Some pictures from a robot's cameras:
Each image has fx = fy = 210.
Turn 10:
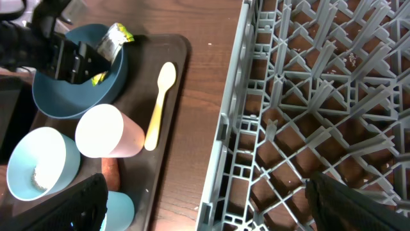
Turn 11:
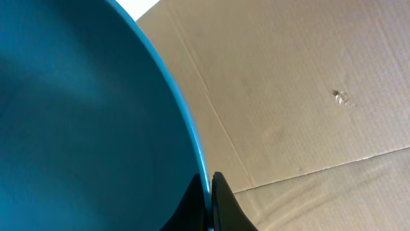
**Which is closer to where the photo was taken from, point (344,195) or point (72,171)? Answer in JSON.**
{"answer": "point (72,171)"}

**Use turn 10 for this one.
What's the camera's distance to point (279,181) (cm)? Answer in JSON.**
{"answer_cm": 28.8}

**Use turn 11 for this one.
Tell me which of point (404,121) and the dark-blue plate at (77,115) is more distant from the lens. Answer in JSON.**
{"answer": "point (404,121)"}

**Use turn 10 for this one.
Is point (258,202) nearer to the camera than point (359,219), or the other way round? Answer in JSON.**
{"answer": "point (359,219)"}

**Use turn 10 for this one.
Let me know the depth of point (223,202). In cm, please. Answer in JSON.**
{"answer_cm": 28.8}

